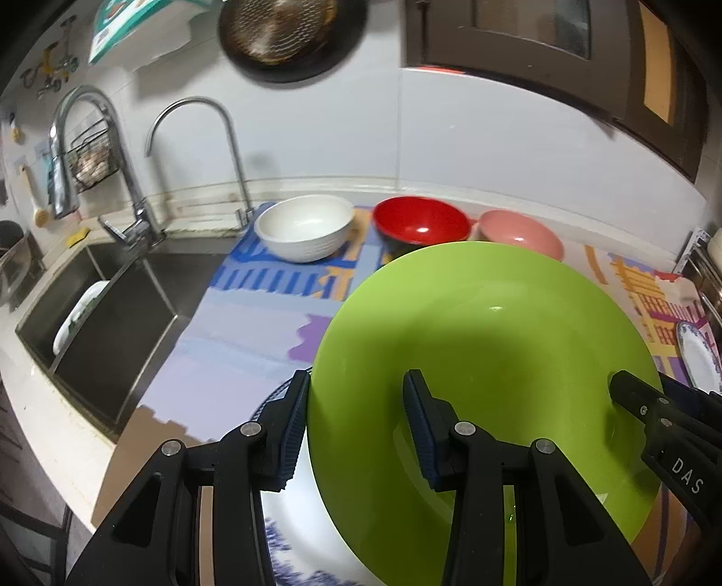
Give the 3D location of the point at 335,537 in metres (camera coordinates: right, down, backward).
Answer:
(-0.016, 0.161, -0.143)

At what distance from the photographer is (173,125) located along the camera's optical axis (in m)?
0.356

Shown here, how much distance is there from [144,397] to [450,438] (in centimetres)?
30.0

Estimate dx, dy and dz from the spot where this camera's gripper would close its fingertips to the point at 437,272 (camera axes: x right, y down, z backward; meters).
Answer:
(0.048, -0.055, -0.033)

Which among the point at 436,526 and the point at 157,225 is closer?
the point at 436,526

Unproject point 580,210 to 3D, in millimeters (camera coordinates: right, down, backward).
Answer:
(393, -170, -352)

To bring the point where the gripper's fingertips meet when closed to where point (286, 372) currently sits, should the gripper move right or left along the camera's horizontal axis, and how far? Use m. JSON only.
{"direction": "left", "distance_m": 0.065}

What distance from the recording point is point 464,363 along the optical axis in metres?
0.147

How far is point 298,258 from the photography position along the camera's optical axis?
0.326 metres

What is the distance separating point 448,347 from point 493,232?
275mm

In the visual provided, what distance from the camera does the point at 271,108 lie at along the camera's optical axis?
33.8 centimetres

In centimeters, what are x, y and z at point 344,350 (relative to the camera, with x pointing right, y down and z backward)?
(-0.6, 1.9, -12.3)

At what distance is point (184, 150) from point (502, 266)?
22.20 inches

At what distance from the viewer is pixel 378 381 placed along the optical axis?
0.395ft

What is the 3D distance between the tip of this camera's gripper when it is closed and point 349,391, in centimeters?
1.8

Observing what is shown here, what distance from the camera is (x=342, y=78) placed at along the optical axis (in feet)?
0.968

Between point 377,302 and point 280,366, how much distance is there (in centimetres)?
14.5

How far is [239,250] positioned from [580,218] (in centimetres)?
57.5

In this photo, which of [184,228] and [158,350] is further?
[184,228]

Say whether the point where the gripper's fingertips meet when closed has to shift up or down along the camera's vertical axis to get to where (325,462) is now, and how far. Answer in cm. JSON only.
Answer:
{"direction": "down", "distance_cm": 2.3}

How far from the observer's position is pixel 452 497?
9.3cm

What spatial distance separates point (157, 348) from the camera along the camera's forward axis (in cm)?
27.7

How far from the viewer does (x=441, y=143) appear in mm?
346

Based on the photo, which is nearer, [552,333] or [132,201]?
[552,333]

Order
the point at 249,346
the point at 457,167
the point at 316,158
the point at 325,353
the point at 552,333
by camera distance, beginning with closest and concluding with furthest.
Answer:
the point at 325,353 → the point at 552,333 → the point at 249,346 → the point at 457,167 → the point at 316,158

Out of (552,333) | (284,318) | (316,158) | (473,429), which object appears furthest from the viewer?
(316,158)
